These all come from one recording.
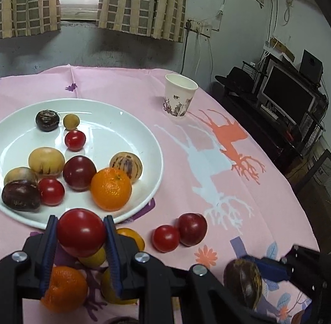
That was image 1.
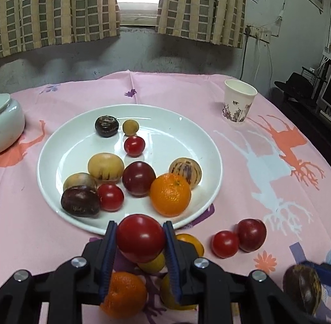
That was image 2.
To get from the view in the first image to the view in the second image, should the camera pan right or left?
Left

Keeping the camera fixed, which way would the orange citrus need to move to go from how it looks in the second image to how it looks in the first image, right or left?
Left

